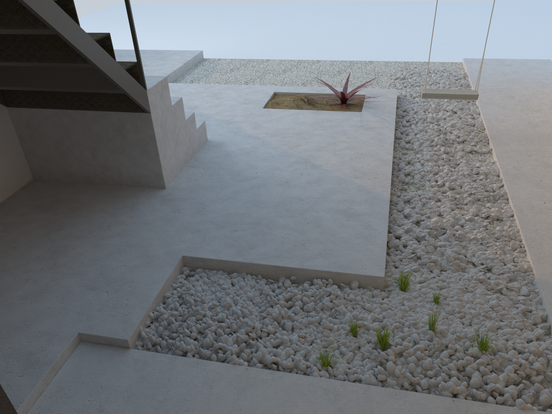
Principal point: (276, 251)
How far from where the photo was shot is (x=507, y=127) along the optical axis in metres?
4.41

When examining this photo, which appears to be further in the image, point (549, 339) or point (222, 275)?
point (222, 275)

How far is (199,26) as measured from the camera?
12.6 metres

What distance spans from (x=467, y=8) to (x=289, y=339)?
13.9 metres

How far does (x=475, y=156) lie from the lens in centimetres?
407

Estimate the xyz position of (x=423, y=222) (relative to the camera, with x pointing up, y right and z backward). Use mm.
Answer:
(195, 990, -3196)

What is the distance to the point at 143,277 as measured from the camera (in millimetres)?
2705

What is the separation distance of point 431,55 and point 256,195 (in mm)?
7462

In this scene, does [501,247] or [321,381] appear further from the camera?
[501,247]

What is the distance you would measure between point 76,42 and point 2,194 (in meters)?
1.62

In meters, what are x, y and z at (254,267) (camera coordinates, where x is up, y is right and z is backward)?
(-0.09, -0.13, -2.79)

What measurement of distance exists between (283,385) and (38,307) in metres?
1.39

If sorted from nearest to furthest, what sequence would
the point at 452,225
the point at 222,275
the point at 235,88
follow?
1. the point at 222,275
2. the point at 452,225
3. the point at 235,88

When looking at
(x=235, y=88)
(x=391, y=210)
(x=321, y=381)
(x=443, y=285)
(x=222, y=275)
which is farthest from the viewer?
(x=235, y=88)

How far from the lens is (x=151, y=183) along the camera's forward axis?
3574 mm

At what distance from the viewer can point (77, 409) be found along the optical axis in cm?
207

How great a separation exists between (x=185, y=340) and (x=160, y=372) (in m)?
0.21

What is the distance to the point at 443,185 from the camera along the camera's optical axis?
368 cm

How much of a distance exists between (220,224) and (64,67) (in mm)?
1338

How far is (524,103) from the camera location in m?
4.91

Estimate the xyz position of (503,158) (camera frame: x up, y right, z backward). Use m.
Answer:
(0.76, 1.86, -3.89)

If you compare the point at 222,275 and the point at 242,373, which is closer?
the point at 242,373

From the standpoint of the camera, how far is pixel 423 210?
3.39m
